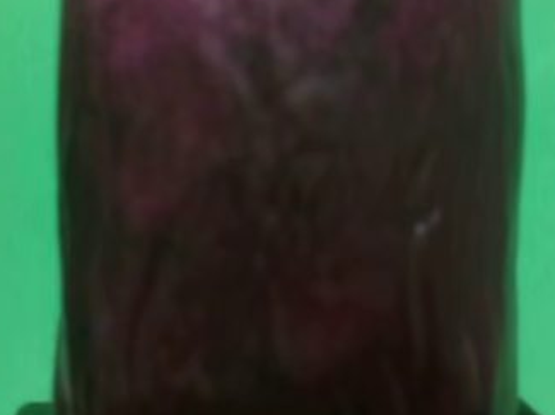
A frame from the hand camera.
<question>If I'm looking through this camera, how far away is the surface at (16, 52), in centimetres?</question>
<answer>I'd estimate 27.6cm.</answer>
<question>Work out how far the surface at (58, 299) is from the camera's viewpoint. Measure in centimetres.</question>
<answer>The depth is 29.3cm.</answer>
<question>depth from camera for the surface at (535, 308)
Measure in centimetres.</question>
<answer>Depth: 30.3cm.</answer>
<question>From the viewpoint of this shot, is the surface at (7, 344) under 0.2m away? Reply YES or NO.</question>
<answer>NO</answer>
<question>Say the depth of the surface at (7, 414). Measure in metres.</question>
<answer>Looks like 0.299m.</answer>
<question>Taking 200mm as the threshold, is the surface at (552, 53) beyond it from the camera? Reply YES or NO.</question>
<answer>YES</answer>
